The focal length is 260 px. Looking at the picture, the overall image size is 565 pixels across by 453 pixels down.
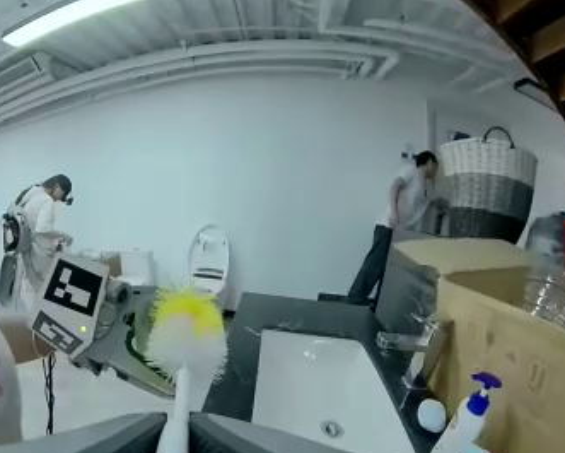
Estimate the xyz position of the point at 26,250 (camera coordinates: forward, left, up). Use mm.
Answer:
(1284, 1845, -77)

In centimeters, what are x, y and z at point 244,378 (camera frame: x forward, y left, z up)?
(47.0, 6.0, -30.7)

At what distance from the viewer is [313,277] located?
8.343 feet

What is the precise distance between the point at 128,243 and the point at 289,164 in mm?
1783

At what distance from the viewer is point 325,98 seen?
8.163 feet

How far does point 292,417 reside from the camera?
0.415m

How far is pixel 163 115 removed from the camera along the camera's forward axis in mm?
2373

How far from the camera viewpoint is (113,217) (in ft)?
7.698

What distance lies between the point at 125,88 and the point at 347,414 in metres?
3.037

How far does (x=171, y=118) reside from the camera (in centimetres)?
238.1

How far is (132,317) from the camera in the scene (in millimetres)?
233

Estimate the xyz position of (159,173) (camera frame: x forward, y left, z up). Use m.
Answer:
(2.389, 1.167, 0.571)

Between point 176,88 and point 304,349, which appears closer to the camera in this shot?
point 304,349

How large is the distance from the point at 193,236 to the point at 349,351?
2.046m

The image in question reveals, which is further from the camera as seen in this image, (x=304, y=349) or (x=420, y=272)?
(x=420, y=272)

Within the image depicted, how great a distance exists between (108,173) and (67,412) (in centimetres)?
232.7

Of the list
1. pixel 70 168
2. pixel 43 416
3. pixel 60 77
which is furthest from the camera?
pixel 70 168

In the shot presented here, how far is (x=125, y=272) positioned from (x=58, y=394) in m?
1.322

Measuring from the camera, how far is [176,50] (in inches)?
78.30

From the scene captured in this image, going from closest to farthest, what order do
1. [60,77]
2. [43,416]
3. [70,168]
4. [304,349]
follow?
[304,349] < [43,416] < [60,77] < [70,168]

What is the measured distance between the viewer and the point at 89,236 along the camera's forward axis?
2.314 meters

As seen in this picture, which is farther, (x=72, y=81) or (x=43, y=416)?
(x=72, y=81)

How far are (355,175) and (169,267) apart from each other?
78.30 inches
